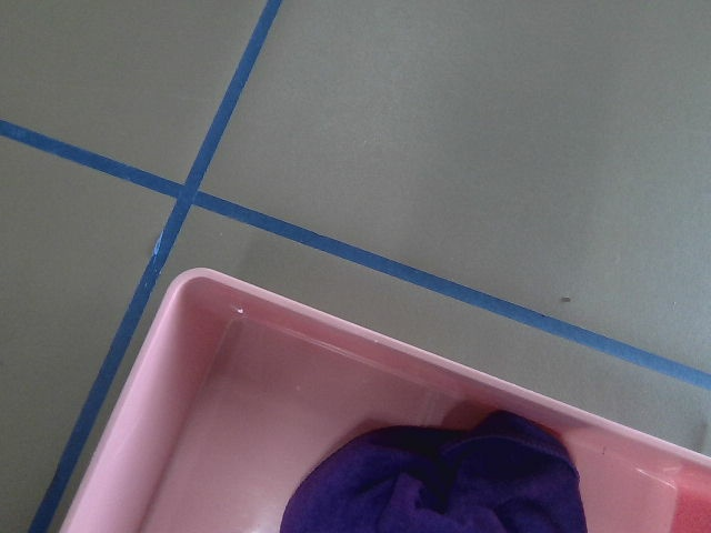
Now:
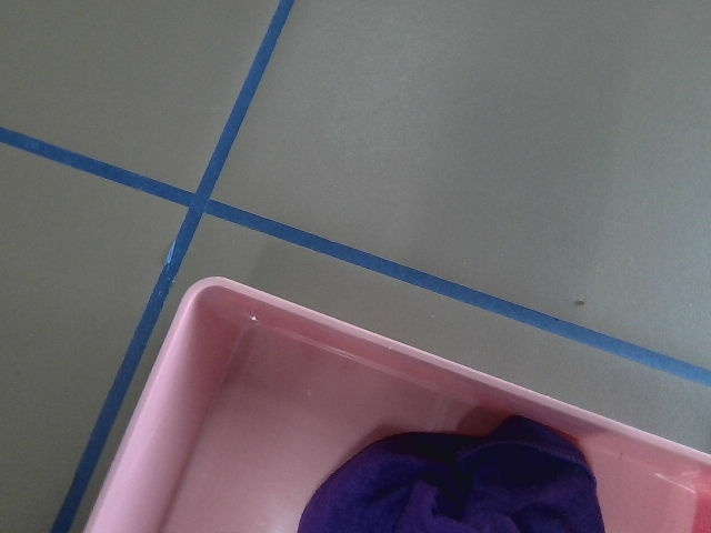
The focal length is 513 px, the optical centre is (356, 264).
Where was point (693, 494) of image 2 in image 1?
[674, 490]
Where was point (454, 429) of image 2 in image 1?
[440, 423]
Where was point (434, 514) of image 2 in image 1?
[418, 507]
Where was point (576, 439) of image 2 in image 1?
[559, 433]
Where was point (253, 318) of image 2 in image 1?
[240, 310]
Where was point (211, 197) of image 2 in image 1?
[200, 188]
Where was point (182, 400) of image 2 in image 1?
[167, 391]
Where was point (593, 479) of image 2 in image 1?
[576, 473]
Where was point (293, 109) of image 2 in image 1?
[283, 101]
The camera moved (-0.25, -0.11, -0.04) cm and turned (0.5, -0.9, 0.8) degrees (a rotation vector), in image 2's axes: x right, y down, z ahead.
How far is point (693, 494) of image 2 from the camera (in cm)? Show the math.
Match in image 1: (674, 490)
Lens distortion: small
With the camera's turn undone = (674, 490) rotated by (-0.5, 0.9, -0.8) degrees = (690, 493)
Shift in x = 690 - 693 = -3 px, too small to triangulate
Depth by eye ≈ 32.0 cm
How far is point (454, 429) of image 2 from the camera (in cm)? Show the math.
Match in image 1: (440, 423)
Lens distortion: small
With the camera's turn undone = (440, 423) rotated by (-0.5, 0.9, -0.8) degrees = (451, 427)
Shift in x = 451 - 454 = -3 px, too small to triangulate
Depth by eye ≈ 32.1 cm
